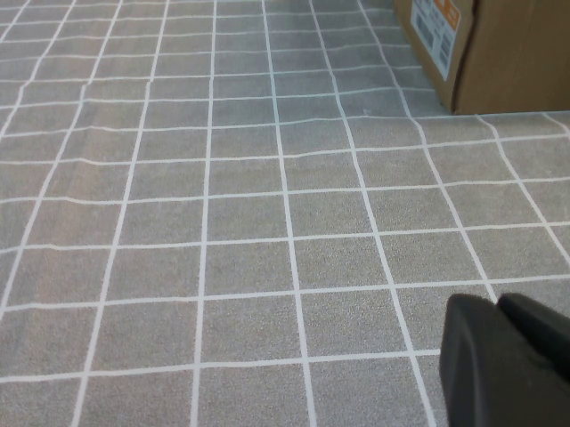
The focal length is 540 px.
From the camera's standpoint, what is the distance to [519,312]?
0.100m

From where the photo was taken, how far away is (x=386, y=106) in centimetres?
40.6

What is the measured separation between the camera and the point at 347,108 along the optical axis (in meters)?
0.404

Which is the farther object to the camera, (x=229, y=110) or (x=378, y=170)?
(x=229, y=110)

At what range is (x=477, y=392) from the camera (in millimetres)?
72

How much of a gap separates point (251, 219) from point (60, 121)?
0.596ft

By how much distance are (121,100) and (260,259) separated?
0.205 meters

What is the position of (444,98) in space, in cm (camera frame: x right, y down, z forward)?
(12.0, -9.4, 40.1)

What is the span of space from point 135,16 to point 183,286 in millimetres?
361

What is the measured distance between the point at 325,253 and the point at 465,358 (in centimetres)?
21.3

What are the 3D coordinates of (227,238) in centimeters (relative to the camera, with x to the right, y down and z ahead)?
(-3.1, 0.8, 30.7)

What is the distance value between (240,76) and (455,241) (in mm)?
232

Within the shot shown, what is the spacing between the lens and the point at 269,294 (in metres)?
0.277

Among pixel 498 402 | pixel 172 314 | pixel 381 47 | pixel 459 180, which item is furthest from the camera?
pixel 381 47

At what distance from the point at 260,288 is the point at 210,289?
26 millimetres

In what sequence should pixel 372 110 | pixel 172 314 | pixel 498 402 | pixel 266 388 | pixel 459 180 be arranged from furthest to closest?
1. pixel 372 110
2. pixel 459 180
3. pixel 172 314
4. pixel 266 388
5. pixel 498 402

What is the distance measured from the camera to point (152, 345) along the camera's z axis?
0.840 feet

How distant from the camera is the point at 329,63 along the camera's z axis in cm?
45.6

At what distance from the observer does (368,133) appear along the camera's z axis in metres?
0.380

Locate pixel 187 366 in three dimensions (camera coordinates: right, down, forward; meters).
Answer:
(-0.043, 0.064, 0.248)

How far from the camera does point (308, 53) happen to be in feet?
1.544

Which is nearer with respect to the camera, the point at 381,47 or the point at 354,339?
the point at 354,339

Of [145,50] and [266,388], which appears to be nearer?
[266,388]
